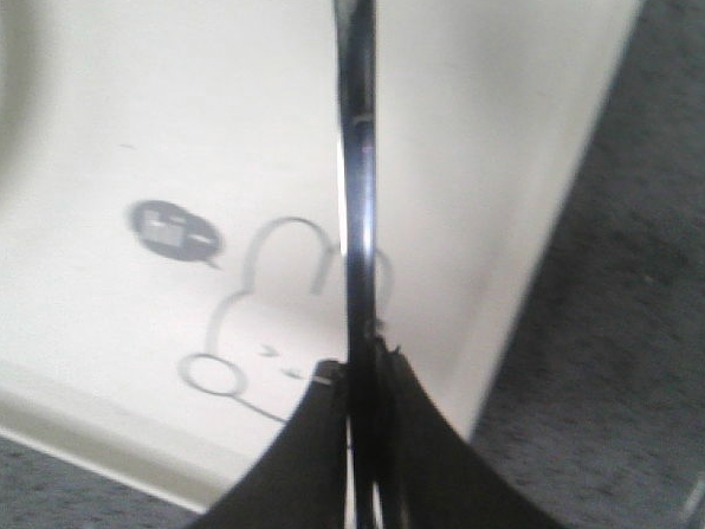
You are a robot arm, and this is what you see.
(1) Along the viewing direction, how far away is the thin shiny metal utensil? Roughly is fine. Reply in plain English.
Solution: That's 0.11 m.
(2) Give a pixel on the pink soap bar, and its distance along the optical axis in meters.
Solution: I can't spot any pink soap bar.
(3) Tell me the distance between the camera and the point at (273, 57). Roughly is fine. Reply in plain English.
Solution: I'd say 0.19 m.
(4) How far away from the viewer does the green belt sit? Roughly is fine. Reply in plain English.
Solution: I can't spot any green belt.
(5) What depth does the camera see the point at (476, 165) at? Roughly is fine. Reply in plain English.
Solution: Close to 0.19 m.
